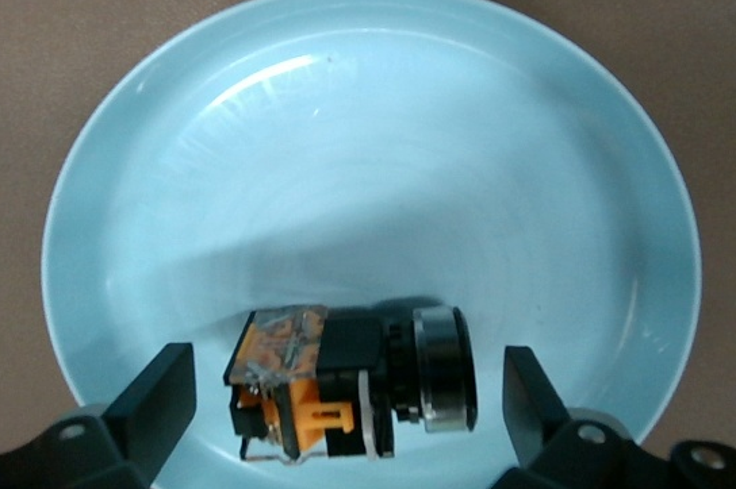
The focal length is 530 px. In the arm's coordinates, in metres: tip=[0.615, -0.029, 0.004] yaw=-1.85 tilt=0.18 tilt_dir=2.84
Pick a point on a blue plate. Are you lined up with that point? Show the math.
Blue plate: pixel (351, 115)
Going straight down, the gripper lands at: (348, 373)
Offset right in the picture ≈ 0.004 m
Offset up in the picture ≈ 0.081 m
Picture right, in the arm's axes = (cos(yaw), sin(yaw)) = (cos(-1.85), sin(-1.85)) = (-0.276, -0.961)
Picture up, in the arm's axes = (-sin(yaw), cos(yaw)) = (0.961, -0.276)
Move = offset right × picture right + offset up × picture up = 0.004 × (-0.276, -0.961) + 0.081 × (0.961, -0.276) = (0.077, -0.026) m
Goal = tip + move = (0.615, -0.029) + (0.077, -0.026) = (0.692, -0.055) m
Distance to move = √(0.077² + (-0.026)²) = 0.081 m
Lined up (within 0.02 m)? 0.081 ≥ 0.02, so no
